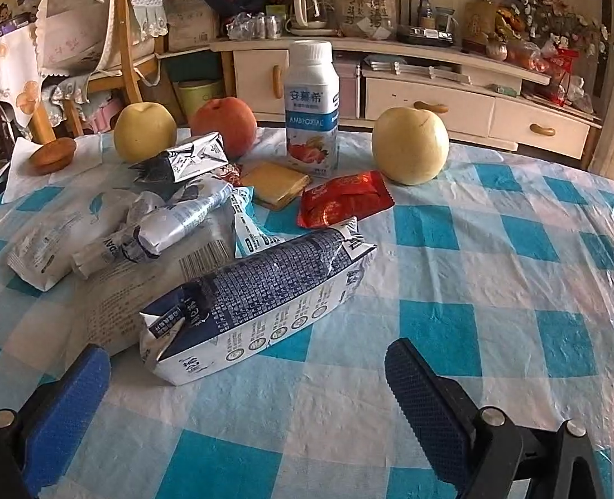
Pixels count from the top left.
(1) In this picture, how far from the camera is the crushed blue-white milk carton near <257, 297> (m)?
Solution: Around 0.158 m
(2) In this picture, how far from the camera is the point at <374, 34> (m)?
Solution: Around 1.140 m
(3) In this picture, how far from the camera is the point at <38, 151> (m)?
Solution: Around 0.368 m
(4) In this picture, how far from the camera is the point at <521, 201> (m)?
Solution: Around 0.317 m
